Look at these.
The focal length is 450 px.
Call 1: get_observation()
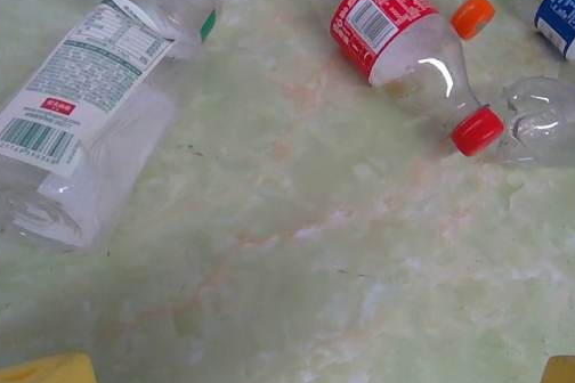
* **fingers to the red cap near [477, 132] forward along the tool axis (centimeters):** 19.4
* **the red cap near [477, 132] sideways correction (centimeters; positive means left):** -9.6
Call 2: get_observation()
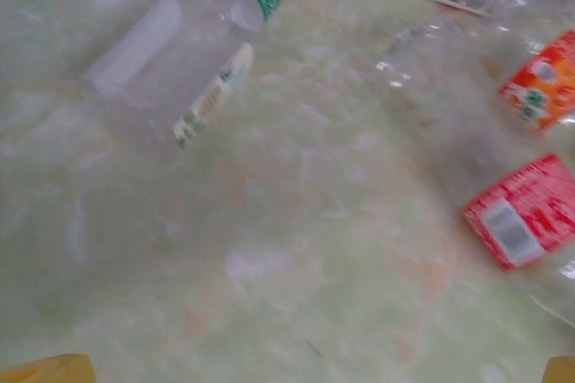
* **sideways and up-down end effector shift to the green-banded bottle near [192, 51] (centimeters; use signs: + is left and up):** [7.7, 2.5]
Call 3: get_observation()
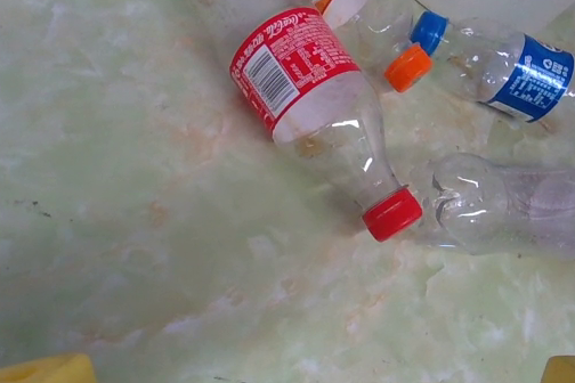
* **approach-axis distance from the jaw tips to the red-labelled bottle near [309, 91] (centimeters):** 15.8
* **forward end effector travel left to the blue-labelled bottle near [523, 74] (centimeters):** 25.7
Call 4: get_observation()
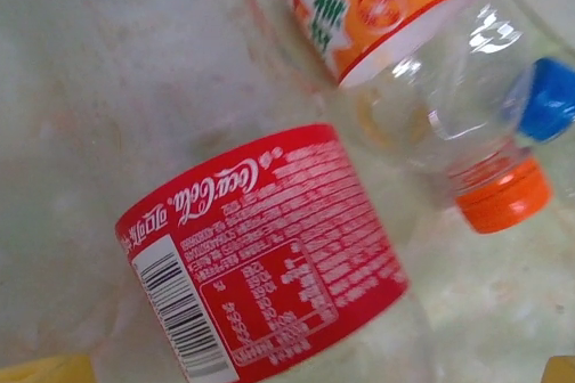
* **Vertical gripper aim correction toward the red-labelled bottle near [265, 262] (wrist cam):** up
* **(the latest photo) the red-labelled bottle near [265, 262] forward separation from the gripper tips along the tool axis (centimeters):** 0.6
